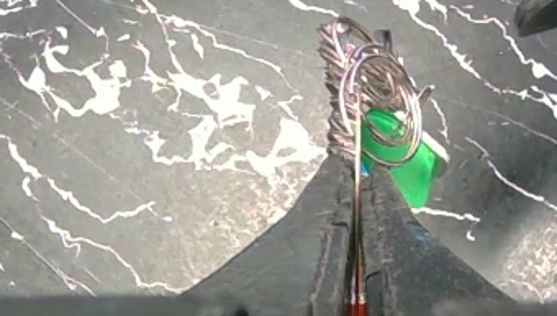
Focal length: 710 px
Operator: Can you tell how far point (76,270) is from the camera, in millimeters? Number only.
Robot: 296
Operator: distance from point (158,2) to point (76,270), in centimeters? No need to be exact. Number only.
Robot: 12
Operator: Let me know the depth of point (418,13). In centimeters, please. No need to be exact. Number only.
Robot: 33
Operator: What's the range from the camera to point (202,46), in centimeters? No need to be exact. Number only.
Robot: 32
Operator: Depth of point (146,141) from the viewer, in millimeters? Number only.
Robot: 309
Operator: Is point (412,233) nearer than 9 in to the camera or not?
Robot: Yes
